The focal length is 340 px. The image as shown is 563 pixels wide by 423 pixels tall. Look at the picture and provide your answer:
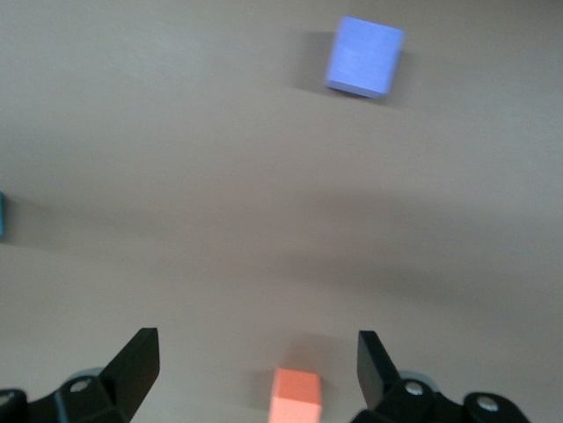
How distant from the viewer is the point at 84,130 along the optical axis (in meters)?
0.420

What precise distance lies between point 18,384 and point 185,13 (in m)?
0.593

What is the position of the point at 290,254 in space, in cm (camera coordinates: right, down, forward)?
(0.9, 5.5, 45.1)

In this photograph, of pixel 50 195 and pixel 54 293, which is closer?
pixel 50 195

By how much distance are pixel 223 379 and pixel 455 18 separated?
0.558 meters

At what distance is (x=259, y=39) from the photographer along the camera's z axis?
1.264ft

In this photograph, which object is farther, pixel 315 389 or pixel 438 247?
pixel 315 389

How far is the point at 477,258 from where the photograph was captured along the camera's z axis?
44.2cm

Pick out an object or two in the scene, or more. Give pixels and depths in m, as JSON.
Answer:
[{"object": "purple block", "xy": [365, 57], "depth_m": 0.336}, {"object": "orange block", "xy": [296, 399], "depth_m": 0.447}]

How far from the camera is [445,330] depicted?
0.470 metres

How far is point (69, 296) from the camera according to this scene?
482mm

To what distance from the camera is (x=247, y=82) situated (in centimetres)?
39.8

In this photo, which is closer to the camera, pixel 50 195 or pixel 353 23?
pixel 353 23

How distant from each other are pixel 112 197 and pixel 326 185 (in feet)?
0.912

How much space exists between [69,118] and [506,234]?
22.36 inches

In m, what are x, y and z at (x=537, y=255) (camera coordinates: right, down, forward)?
(0.330, 0.055, 0.437)

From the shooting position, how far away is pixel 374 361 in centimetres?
12.0

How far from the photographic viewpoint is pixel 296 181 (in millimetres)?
426
